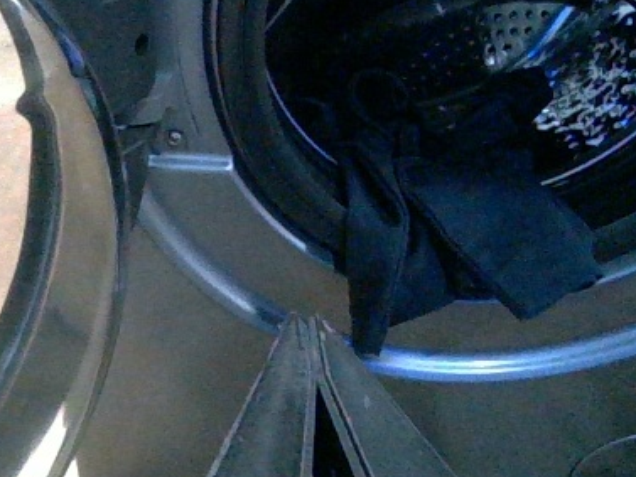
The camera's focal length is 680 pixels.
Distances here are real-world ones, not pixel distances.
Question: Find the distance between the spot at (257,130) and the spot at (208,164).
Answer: I'd say 3.9 cm.

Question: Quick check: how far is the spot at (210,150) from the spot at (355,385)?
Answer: ~36.5 cm

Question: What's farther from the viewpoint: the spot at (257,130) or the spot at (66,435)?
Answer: The more distant is the spot at (257,130).

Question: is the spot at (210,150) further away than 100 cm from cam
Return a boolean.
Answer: False

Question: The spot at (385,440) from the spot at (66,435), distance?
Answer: Close to 23.9 cm.

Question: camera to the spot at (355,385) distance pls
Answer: 8.3 cm from the camera.

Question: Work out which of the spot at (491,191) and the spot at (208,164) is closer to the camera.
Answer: The spot at (208,164) is closer.

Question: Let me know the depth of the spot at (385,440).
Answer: About 7.5 cm.

